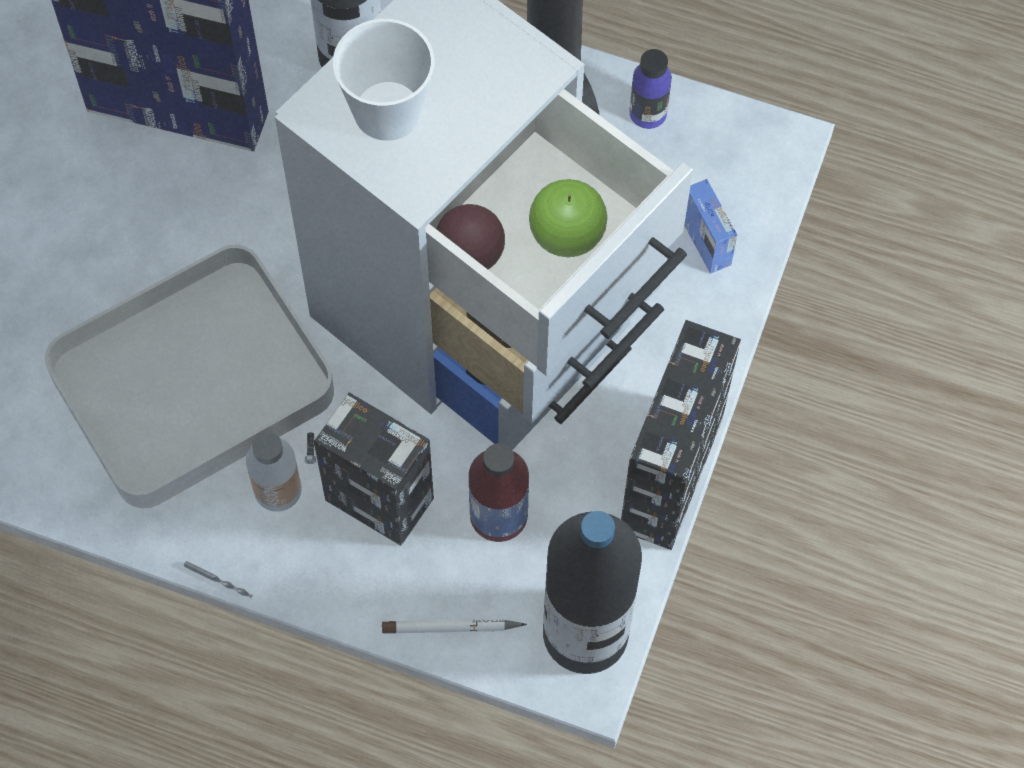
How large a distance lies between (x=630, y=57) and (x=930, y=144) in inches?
17.81

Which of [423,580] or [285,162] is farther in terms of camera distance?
[423,580]

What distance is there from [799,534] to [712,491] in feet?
0.423

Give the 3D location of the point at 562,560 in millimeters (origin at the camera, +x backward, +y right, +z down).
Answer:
(-2062, 46, 162)

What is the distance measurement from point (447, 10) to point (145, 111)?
531 millimetres

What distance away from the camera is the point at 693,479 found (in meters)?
2.267

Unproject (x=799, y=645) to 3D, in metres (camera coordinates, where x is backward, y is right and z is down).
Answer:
(-2.932, 0.374, 0.341)

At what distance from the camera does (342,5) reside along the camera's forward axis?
2.419m

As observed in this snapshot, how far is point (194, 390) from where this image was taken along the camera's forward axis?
2.403 meters

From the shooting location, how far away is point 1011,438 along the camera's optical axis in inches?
120.19

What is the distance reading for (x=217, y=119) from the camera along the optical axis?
247.8cm

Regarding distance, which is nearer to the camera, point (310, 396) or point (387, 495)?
point (387, 495)

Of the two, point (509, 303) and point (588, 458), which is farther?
point (588, 458)

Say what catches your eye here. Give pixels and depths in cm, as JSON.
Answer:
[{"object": "bottle", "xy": [590, 591], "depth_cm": 206.2}, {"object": "box", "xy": [710, 227], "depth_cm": 240.6}]

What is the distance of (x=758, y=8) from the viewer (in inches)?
131.13

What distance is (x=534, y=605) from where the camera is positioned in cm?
231.1

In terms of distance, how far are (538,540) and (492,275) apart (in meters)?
0.404

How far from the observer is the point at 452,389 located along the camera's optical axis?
7.666ft
